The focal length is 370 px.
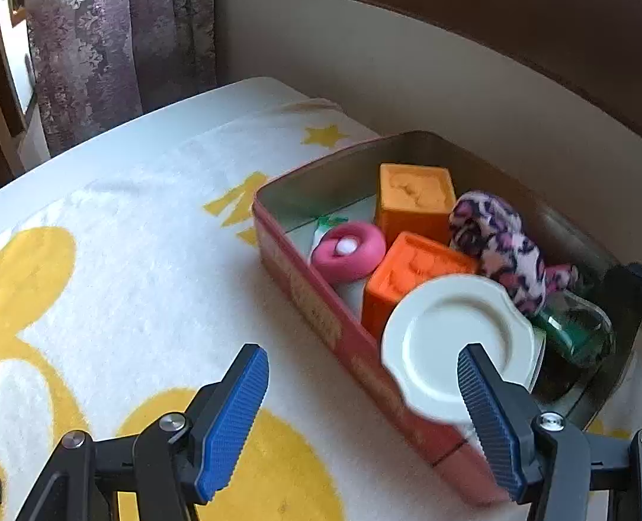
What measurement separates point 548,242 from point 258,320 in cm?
22.6

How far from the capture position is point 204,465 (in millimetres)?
66

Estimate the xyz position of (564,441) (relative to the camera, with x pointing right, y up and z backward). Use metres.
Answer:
(0.050, -0.039, -0.058)

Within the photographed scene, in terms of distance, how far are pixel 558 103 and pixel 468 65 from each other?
0.10m

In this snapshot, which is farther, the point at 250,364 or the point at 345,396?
the point at 345,396

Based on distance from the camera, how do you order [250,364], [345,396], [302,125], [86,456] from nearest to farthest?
1. [86,456]
2. [250,364]
3. [345,396]
4. [302,125]

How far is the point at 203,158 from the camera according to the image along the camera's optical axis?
0.38 m

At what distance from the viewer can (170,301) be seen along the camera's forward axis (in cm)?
25.4

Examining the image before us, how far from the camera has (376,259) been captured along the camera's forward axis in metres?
0.20

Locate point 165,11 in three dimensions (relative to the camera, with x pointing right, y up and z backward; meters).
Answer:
(-0.350, 0.522, -0.594)

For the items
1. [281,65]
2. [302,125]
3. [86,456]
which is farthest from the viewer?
[281,65]

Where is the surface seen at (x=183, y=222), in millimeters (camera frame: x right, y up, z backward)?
(-123, 33, -309)

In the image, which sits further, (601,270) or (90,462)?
(601,270)

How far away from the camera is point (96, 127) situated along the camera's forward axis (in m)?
0.59

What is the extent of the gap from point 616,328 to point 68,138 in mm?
914

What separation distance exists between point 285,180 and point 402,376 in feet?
0.53

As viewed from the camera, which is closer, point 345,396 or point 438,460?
point 438,460

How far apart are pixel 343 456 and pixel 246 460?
54 mm

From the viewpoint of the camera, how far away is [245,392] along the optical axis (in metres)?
0.10

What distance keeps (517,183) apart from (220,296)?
241 millimetres

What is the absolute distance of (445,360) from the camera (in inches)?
5.80

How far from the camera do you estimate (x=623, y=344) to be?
0.17 m

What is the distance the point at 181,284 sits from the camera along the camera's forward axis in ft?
0.86
